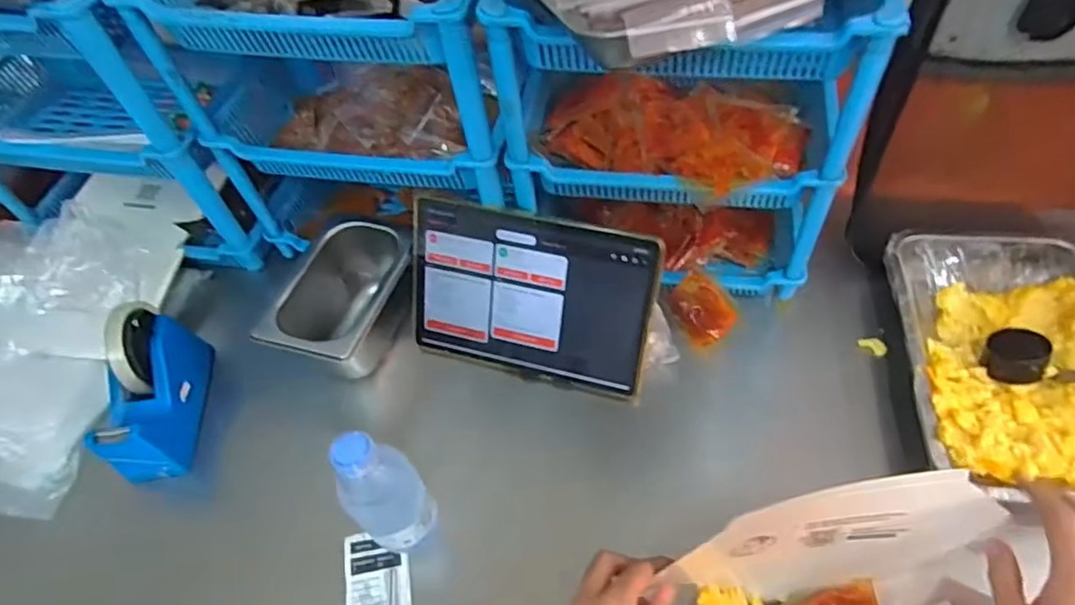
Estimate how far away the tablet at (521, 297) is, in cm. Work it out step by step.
Edges: (412, 259), (656, 308)
Actual size ≈ 25.2 cm
Size in pixels = sqrt((656 - 412)^2 + (308 - 259)^2) = 249 px
Focal length ≈ 620 px
Distance = focal length * actual size / size in pixels = 620 * 25.2 / 249 = 62.7 cm
